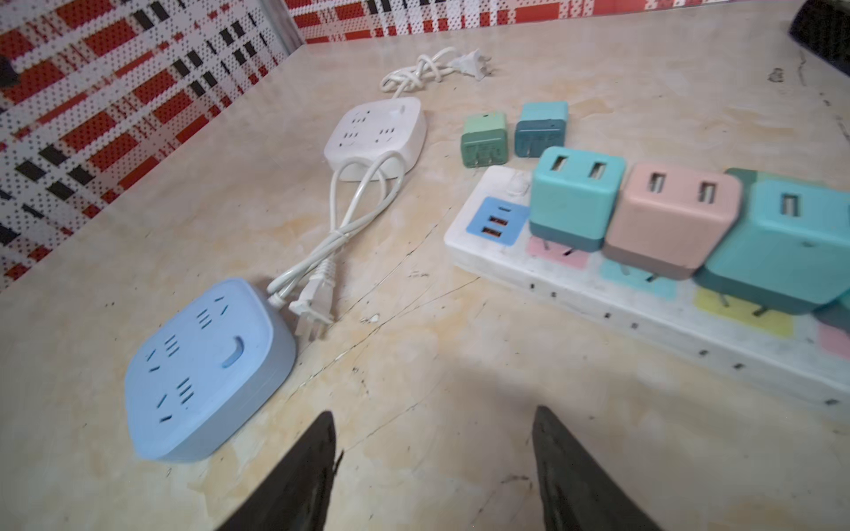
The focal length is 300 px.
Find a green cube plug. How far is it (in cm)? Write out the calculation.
Location: (483, 137)
Edges: (460, 143), (508, 137)
Size in the image = √((508 - 460)² + (143 - 137)²) = 48 px
Actual size ≈ 4.1 cm
Depth = focal length × actual size / size in the image = 300 × 4.1 / 48 = 25.6 cm
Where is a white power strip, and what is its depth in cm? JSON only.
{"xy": [574, 286], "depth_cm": 16.4}
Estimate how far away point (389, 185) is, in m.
0.300
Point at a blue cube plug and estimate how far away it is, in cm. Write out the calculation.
Location: (540, 122)
Edges: (515, 129), (566, 129)
Size in the image = 566 - 515 = 51 px
Actual size ≈ 4.1 cm
Depth = focal length × actual size / size in the image = 300 × 4.1 / 51 = 24.1 cm
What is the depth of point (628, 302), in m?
0.152
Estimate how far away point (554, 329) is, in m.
0.183
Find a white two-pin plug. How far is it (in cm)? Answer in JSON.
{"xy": [314, 299], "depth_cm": 21.0}
